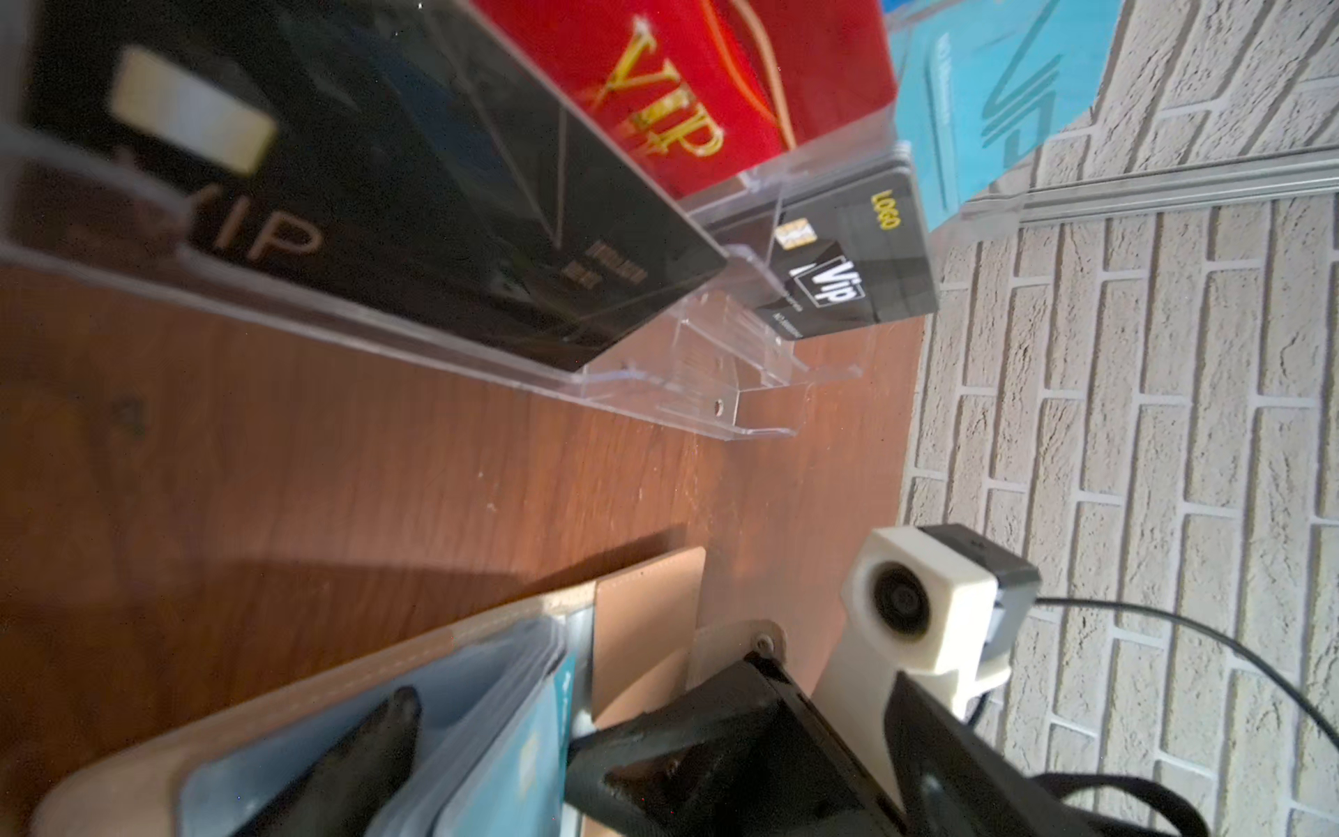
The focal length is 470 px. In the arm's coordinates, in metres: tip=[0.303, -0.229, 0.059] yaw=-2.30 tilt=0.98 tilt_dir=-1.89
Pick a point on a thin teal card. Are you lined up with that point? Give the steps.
Thin teal card: pixel (540, 739)
Where the gripper would land, going straight down: (531, 646)
Gap right in the image ≈ -0.003 m
Gap up in the image ≈ -0.020 m
Image right, in the arm's axes = (cos(yaw), sin(yaw)) = (cos(-2.30), sin(-2.30)) = (-0.666, -0.746)
Image up, in the arm's axes = (-sin(yaw), cos(yaw)) = (0.746, -0.666)
Move = gap right × image right + gap up × image up = -0.003 × (-0.666, -0.746) + (-0.020) × (0.746, -0.666) = (-0.013, 0.016) m
New position = tip + move = (0.303, -0.229) + (-0.013, 0.016) = (0.290, -0.213) m
Length of the move = √((-0.013)² + 0.016²) = 0.021 m
Lined up (within 0.02 m)? 0.021 ≥ 0.02, so no
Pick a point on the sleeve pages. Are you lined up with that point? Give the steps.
Sleeve pages: pixel (252, 768)
Where the gripper would land, going straight down: (531, 646)
Gap right in the image ≈ -0.051 m
Gap up in the image ≈ 0.000 m
Image right, in the arm's axes = (cos(yaw), sin(yaw)) = (cos(-2.30), sin(-2.30)) = (-0.666, -0.746)
Image up, in the arm's axes = (-sin(yaw), cos(yaw)) = (0.746, -0.666)
Move = gap right × image right + gap up × image up = -0.051 × (-0.666, -0.746) + 0.000 × (0.746, -0.666) = (0.034, 0.038) m
New position = tip + move = (0.303, -0.229) + (0.034, 0.038) = (0.337, -0.191) m
Length of the move = √(0.034² + 0.038²) = 0.051 m
Lined up (within 0.02 m)? 0.051 ≥ 0.02, so no
